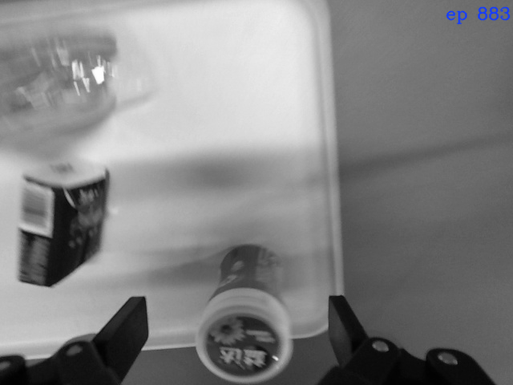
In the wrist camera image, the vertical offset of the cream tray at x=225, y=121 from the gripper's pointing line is 10cm up.
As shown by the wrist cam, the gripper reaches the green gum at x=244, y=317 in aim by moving down.
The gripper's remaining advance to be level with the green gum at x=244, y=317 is 1cm.
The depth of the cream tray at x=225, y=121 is 22cm.
